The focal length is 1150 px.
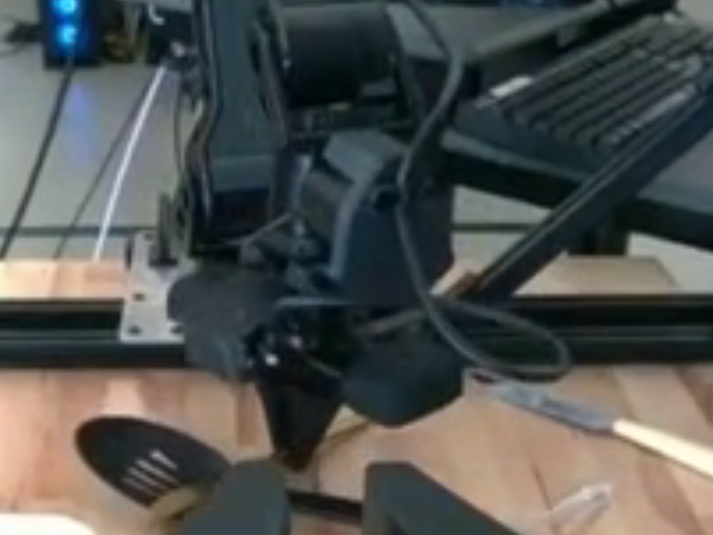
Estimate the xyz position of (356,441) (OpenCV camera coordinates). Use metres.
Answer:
(-0.002, 0.098, 0.647)

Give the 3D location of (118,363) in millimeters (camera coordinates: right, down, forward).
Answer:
(-147, 59, 692)

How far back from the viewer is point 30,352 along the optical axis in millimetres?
692

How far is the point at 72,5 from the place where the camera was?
147.99 inches

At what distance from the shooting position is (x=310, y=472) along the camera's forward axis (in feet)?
2.03

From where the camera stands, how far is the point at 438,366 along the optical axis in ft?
1.80

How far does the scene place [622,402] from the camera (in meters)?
0.70

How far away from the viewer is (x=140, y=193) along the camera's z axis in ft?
9.42

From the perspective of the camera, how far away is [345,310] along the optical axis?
547 mm

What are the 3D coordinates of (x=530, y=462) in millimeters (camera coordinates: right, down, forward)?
(93, 108, 643)

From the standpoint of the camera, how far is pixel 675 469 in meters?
0.65

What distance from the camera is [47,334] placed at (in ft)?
2.30
